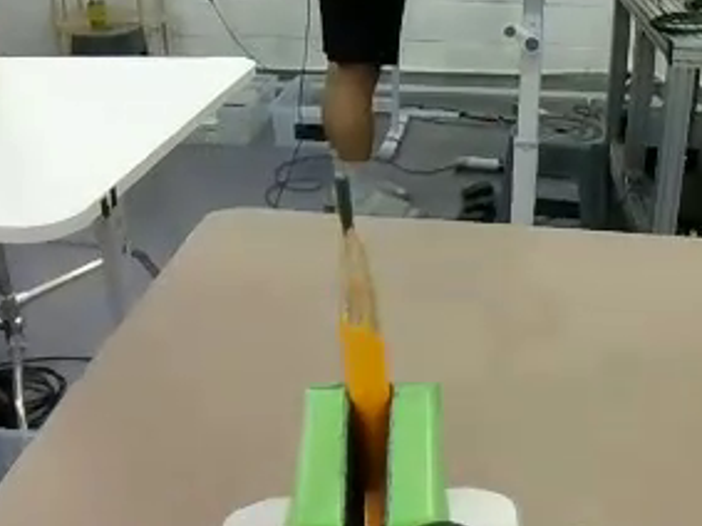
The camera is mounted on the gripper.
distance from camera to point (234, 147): 368 centimeters
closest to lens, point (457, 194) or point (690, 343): point (690, 343)
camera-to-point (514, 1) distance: 392 centimeters
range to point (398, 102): 404 centimeters
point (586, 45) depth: 390 centimeters
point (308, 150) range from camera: 362 centimeters
